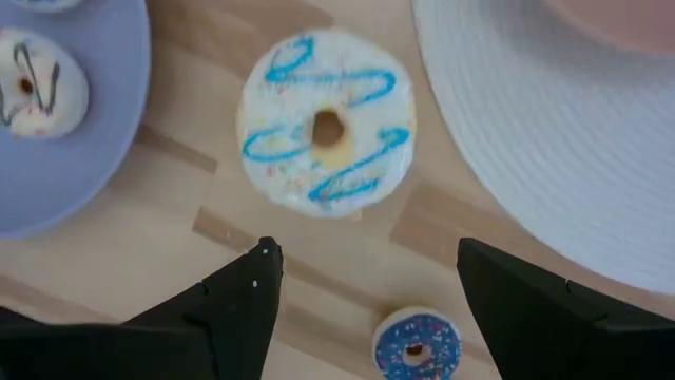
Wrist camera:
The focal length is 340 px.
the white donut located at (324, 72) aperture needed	3.1 inches
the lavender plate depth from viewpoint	6.9 inches
